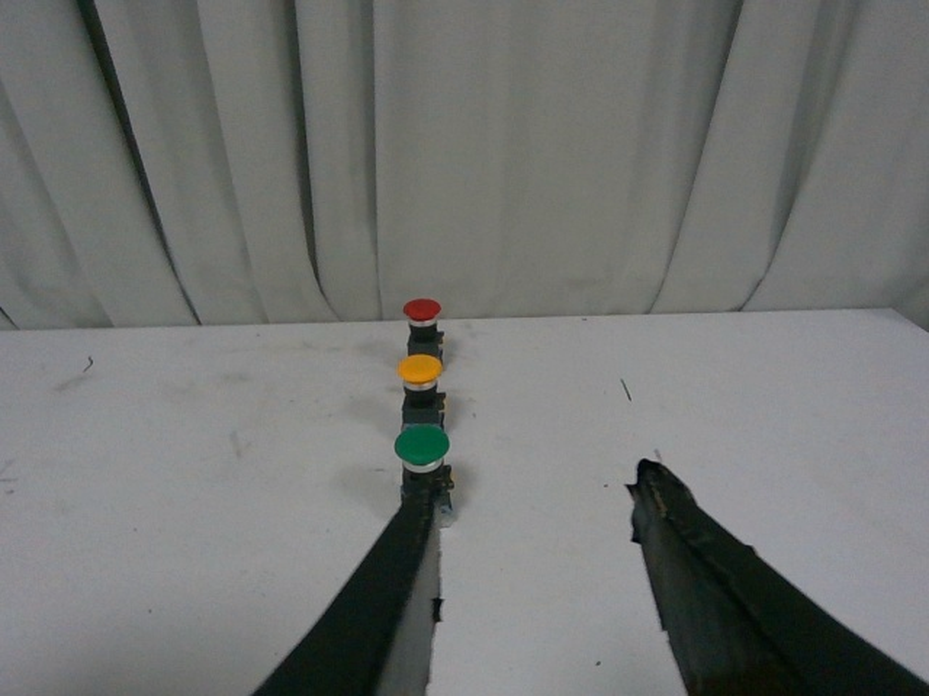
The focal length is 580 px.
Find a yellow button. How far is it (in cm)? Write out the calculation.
Position in the image: (417, 369)
Edges: (398, 369), (442, 369)
Apparent size = 442 - 398 = 44 px
True size ≈ 3.7 cm
Depth = focal length · true size / apparent size = 580 · 3.7 / 44 = 48.8 cm
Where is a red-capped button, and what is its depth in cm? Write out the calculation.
Position in the image: (421, 311)
Edges: (404, 310), (440, 310)
Apparent size = 440 - 404 = 36 px
True size ≈ 3.7 cm
Depth = focal length · true size / apparent size = 580 · 3.7 / 36 = 59.6 cm
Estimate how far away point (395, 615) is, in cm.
6.9
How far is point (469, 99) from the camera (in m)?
0.56
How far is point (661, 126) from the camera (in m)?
0.58
